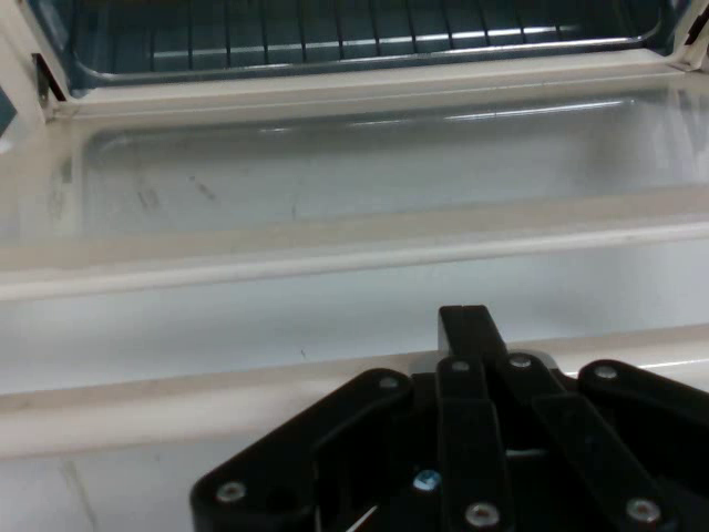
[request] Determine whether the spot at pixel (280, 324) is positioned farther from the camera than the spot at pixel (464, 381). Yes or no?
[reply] yes
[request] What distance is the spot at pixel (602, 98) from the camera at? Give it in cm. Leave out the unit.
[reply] 48.3
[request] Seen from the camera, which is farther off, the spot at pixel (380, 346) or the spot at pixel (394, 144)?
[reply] spot at pixel (394, 144)
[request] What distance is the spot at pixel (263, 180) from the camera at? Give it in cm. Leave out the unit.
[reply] 46.3
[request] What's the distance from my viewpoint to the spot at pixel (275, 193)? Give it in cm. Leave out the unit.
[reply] 45.9
